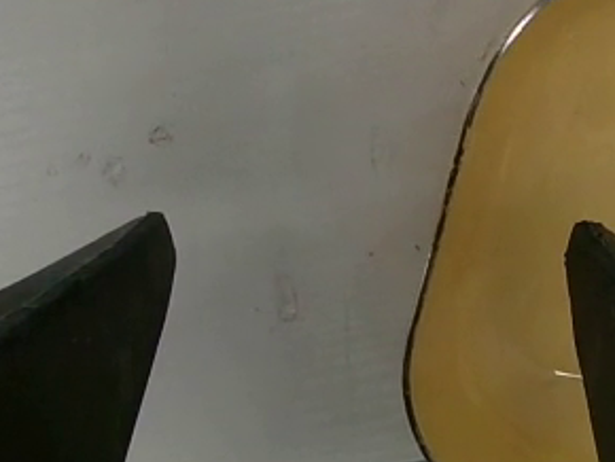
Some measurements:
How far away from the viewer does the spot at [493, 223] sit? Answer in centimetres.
18.5 centimetres
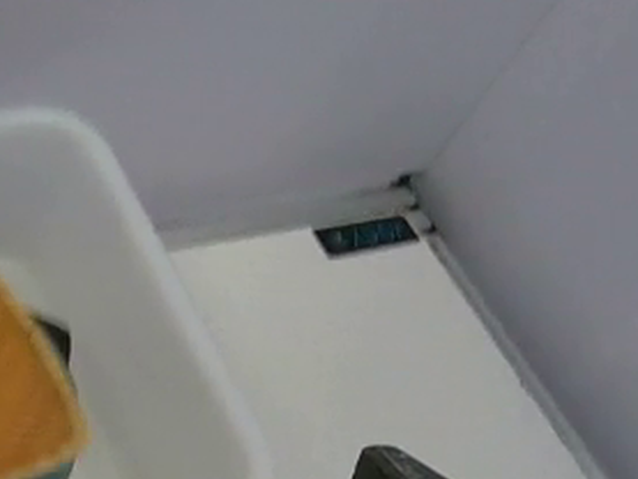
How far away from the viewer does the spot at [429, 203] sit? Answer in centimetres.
93.0 centimetres
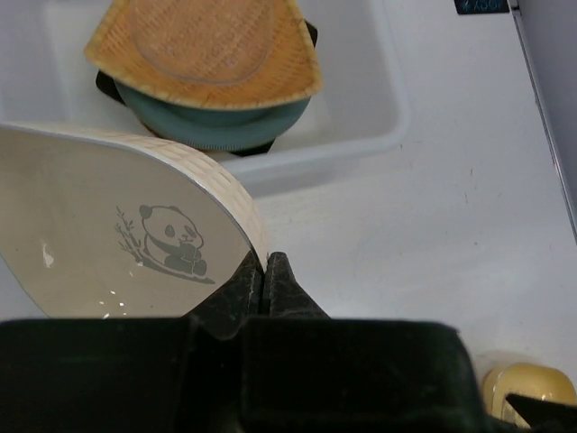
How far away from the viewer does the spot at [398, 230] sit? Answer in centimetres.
49.4 centimetres
